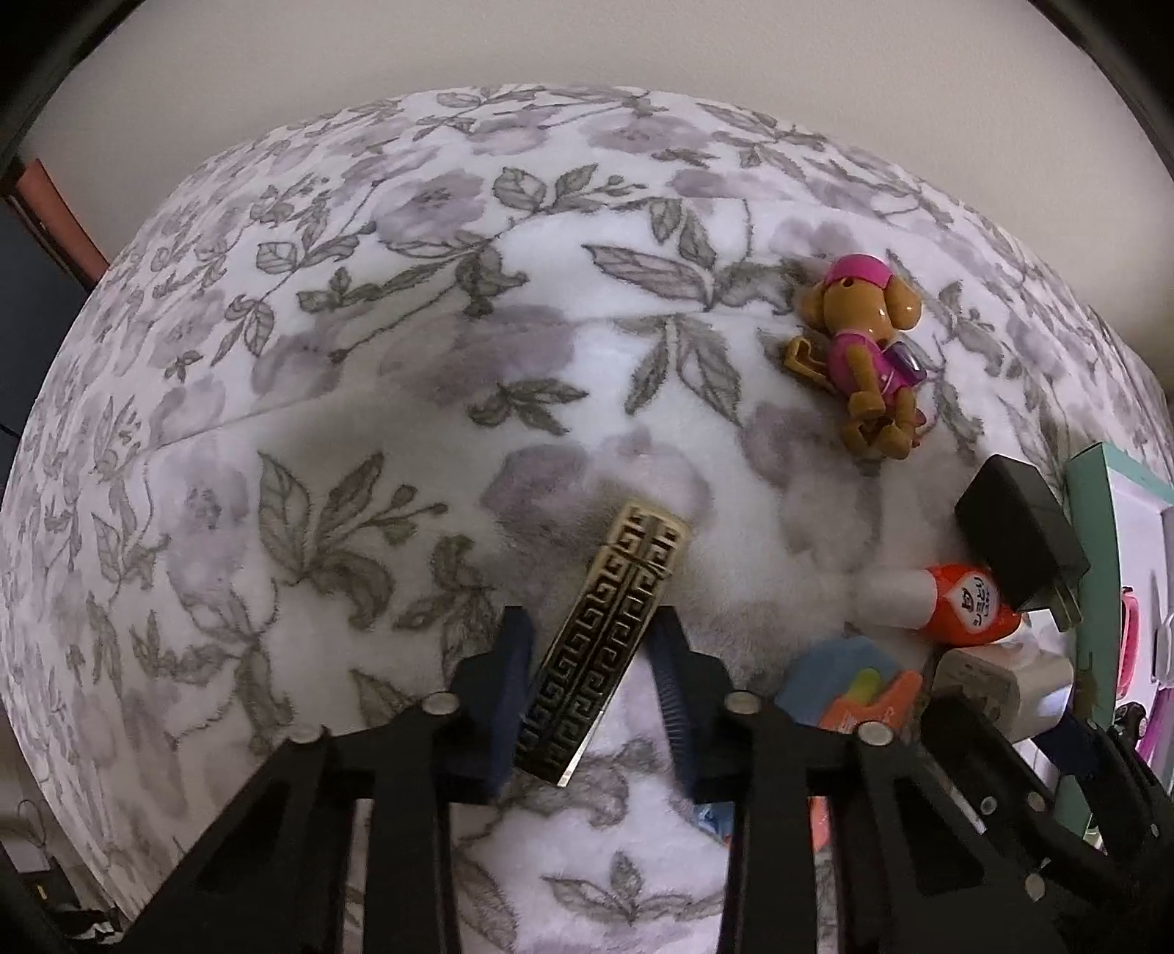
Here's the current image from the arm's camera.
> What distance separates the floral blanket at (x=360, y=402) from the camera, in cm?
about 14.6 centimeters
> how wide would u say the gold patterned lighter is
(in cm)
about 2.1 centimeters
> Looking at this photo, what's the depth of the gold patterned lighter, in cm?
about 11.6 centimeters
